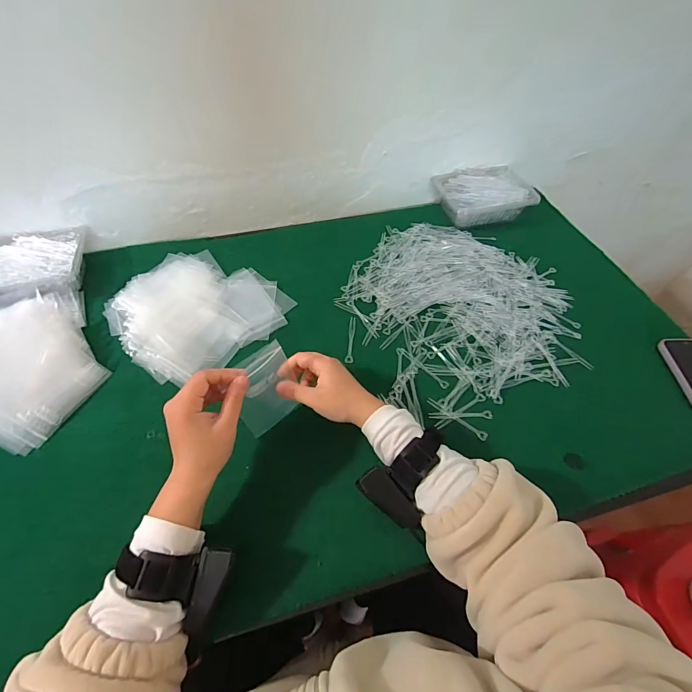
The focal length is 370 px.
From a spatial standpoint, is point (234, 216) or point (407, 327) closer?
point (407, 327)

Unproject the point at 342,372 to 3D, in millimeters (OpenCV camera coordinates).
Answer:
(-4, 32, 445)

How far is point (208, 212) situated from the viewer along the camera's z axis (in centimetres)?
66.8

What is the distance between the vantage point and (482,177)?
0.717 meters

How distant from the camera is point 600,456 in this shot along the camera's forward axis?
46.5 cm

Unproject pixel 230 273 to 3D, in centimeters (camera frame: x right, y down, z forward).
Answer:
(-19.7, -12.3, 63.3)

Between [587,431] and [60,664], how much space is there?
582mm

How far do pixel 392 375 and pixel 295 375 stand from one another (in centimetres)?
14.6

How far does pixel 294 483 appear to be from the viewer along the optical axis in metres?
0.442

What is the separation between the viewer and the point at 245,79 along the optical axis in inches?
22.21

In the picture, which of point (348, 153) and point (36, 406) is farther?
point (348, 153)

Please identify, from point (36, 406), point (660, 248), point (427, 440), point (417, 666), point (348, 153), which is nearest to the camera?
point (417, 666)

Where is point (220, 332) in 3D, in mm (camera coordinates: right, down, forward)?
(-189, -21, 560)

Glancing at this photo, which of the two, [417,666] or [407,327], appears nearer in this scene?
[417,666]

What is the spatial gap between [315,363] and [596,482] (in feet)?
1.212

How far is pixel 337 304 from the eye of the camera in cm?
60.3

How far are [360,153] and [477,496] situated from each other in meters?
0.579

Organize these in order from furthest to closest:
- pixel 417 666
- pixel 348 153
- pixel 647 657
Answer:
pixel 348 153 > pixel 417 666 > pixel 647 657

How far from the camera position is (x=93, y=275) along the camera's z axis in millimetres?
633

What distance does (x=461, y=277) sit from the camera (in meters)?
0.624

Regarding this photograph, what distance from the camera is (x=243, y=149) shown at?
0.625m

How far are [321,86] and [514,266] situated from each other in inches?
17.20

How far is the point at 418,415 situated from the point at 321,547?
19.5 centimetres
